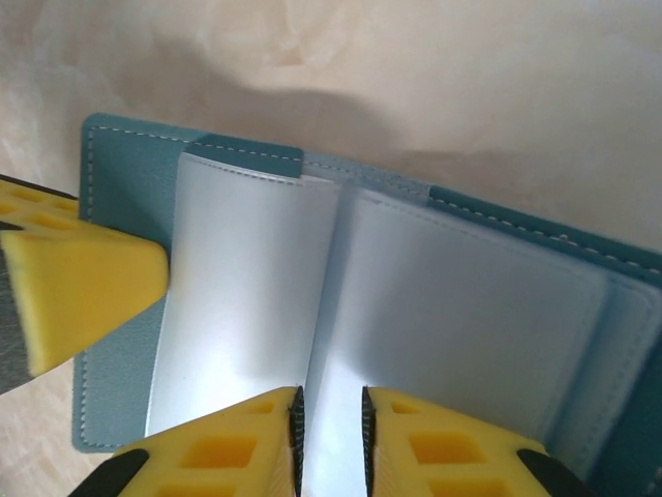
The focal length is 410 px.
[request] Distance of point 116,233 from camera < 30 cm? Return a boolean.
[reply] True
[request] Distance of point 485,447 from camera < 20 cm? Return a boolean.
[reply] True
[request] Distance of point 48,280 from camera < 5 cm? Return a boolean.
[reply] False
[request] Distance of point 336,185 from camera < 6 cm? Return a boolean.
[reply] False
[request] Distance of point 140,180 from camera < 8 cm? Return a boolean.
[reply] False
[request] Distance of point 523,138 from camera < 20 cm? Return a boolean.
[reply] True
